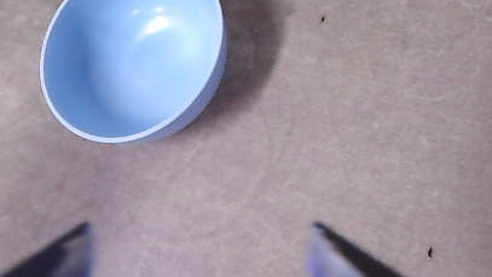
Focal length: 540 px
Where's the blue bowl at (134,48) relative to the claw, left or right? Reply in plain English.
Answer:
In the photo, the blue bowl at (134,48) is found to the left of the gripper.
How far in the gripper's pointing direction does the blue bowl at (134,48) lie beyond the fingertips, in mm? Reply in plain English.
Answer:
The approach-axis offset between the TCP and the blue bowl at (134,48) is 301 millimeters.
